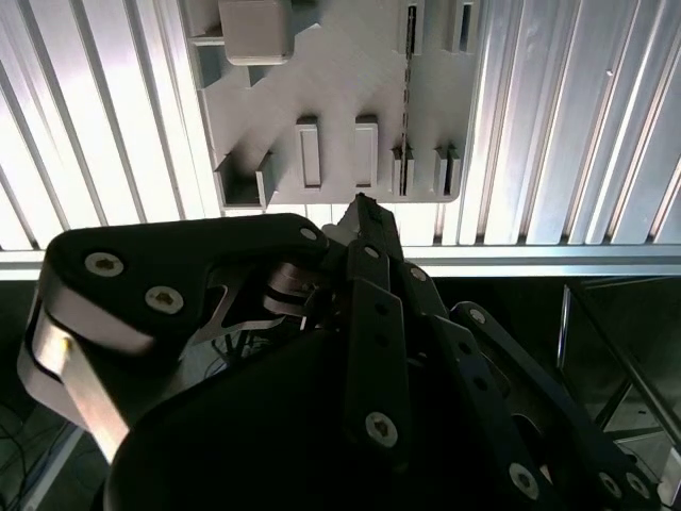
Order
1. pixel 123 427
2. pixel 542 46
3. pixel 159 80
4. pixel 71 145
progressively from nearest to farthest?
pixel 123 427 < pixel 542 46 < pixel 159 80 < pixel 71 145

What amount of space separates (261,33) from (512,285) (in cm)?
136.0

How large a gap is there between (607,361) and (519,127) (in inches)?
55.32

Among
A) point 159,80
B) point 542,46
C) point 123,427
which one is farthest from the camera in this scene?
point 159,80

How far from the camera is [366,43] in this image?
0.31 metres

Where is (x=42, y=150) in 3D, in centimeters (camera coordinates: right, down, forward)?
(-26.2, -8.9, 36.7)

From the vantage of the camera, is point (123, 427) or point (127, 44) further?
point (127, 44)

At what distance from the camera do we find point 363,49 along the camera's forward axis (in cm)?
30.9

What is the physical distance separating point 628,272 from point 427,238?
20.1cm

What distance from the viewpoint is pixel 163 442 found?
5.8 cm

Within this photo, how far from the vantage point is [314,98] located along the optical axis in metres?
0.33

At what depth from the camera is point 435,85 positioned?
0.32m

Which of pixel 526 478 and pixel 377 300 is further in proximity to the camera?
pixel 377 300

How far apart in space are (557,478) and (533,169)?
1.041ft

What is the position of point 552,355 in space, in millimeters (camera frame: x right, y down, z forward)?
(758, 366, 1487)

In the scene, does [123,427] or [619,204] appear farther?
[619,204]

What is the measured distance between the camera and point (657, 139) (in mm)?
340

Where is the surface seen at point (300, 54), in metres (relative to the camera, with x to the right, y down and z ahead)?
(-0.029, -0.147, 0.313)

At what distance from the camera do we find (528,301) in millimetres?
1393

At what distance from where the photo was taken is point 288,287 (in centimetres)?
11.3

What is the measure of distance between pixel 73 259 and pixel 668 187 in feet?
1.46

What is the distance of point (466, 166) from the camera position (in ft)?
1.18

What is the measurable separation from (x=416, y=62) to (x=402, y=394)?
0.958 ft
